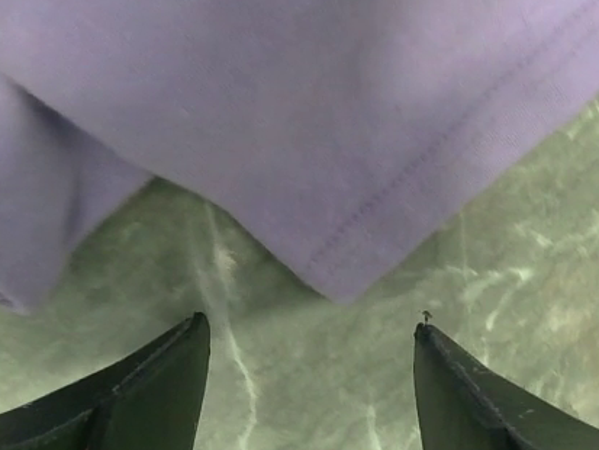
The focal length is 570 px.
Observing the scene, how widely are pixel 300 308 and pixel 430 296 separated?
0.129 feet

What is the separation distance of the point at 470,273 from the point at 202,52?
0.333 feet

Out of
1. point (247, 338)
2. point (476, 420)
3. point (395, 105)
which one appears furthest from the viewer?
point (247, 338)

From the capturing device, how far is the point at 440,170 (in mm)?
145

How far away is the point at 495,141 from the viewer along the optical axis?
144 millimetres

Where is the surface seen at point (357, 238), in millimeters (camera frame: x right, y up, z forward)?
(15, -4, 149)

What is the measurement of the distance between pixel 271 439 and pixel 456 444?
96 millimetres

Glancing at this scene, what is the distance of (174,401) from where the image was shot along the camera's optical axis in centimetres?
11.8

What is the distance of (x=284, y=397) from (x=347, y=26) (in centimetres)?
10.9

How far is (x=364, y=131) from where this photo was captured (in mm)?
135

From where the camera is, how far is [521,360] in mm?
190

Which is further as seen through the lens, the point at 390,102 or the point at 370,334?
the point at 370,334

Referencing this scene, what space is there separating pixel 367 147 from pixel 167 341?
2.54 inches

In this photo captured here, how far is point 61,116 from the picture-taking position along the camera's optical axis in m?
0.11

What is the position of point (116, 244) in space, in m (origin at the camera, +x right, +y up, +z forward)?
(-0.043, -0.005, 0.135)

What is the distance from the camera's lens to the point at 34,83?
0.318 ft

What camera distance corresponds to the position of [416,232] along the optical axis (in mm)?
153

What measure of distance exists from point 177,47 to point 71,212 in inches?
1.57

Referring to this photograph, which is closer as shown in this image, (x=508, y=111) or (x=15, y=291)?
(x=15, y=291)

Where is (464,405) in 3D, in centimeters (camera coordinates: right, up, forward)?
(2.7, -3.0, 9.1)

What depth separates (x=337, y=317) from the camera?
0.16 metres

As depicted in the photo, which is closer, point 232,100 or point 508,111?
point 232,100

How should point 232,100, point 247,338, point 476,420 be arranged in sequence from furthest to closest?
point 247,338 → point 232,100 → point 476,420
